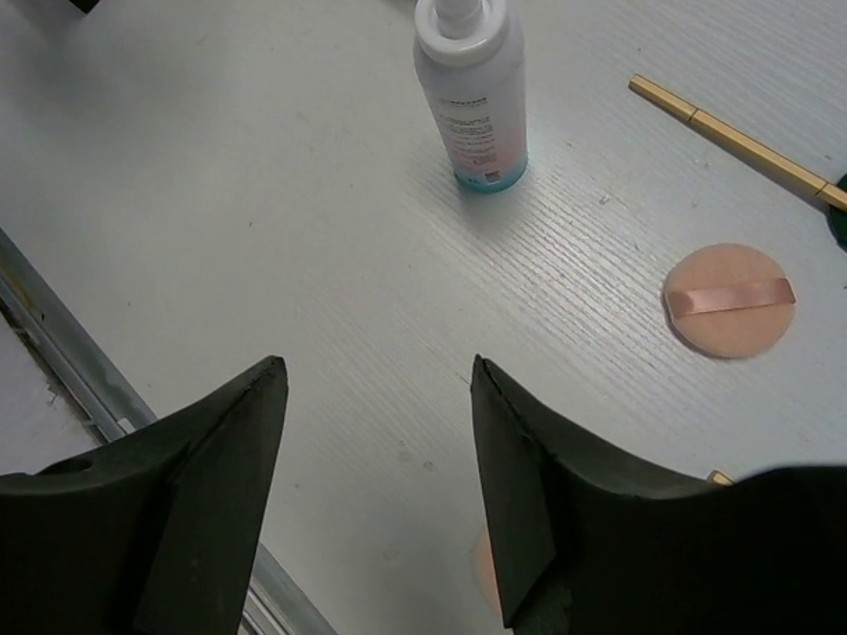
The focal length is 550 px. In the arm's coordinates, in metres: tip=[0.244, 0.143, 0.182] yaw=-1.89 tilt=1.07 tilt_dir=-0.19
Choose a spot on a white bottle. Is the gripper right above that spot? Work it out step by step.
White bottle: pixel (471, 42)
Going straight down, the gripper lands at: (457, 388)
Error right in the image ≈ 0.023 m
Error up in the image ≈ 0.118 m
Image right, in the arm's axes = (cos(yaw), sin(yaw)) = (cos(-1.89), sin(-1.89)) = (-0.314, -0.949)
Image up, in the arm's axes = (-sin(yaw), cos(yaw)) = (0.949, -0.314)
Move = error right * image right + error up * image up = 0.023 * (-0.314, -0.949) + 0.118 * (0.949, -0.314) = (0.105, -0.059) m
Target = tip + move = (0.244, 0.143) + (0.105, -0.059) = (0.349, 0.084) m
Distance to move = sqrt(0.105^2 + (-0.059)^2) = 0.120 m
Lined up (within 0.02 m)? 0.120 >= 0.02, so no
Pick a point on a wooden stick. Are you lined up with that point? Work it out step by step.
Wooden stick: pixel (715, 130)
Going straight down, the gripper lands at: (457, 388)
Error right in the image ≈ 0.143 m
Error up in the image ≈ 0.139 m
Image right, in the arm's axes = (cos(yaw), sin(yaw)) = (cos(-1.89), sin(-1.89)) = (-0.314, -0.949)
Image up, in the arm's axes = (-sin(yaw), cos(yaw)) = (0.949, -0.314)
Move = error right * image right + error up * image up = 0.143 * (-0.314, -0.949) + 0.139 * (0.949, -0.314) = (0.087, -0.179) m
Target = tip + move = (0.244, 0.143) + (0.087, -0.179) = (0.331, -0.036) m
Distance to move = sqrt(0.087^2 + (-0.179)^2) = 0.199 m
Lined up (within 0.02 m)? 0.199 >= 0.02, so no
